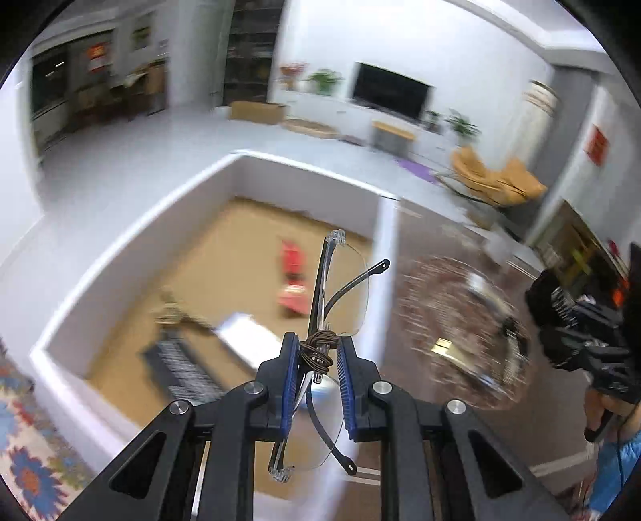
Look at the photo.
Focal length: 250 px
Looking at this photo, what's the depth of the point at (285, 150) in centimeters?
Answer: Roughly 214 cm
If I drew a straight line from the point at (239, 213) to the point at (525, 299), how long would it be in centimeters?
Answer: Roughly 77 cm
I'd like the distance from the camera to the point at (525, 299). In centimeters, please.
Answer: Roughly 50 cm
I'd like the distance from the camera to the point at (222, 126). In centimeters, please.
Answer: Roughly 247 cm
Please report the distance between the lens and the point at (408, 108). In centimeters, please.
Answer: Roughly 236 cm
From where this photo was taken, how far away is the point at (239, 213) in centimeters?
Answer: Roughly 47 cm
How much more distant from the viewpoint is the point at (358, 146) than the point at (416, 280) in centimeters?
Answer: Roughly 208 cm
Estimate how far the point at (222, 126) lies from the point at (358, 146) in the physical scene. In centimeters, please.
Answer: Roughly 167 cm
